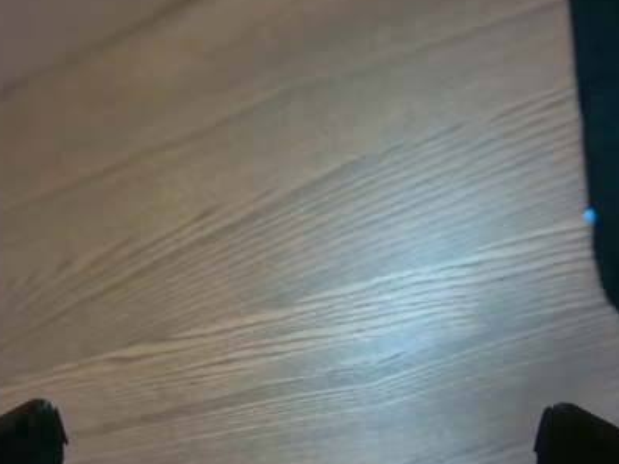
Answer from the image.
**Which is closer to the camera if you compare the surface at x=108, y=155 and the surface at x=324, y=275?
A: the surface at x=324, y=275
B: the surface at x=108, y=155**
A

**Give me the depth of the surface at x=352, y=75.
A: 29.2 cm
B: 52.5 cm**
B

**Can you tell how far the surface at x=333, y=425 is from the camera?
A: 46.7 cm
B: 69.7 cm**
A

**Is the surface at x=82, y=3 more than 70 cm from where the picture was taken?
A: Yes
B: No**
B

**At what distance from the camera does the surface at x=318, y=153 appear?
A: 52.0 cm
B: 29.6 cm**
A

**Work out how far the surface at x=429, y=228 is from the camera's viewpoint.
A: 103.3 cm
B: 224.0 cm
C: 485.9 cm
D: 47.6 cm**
D

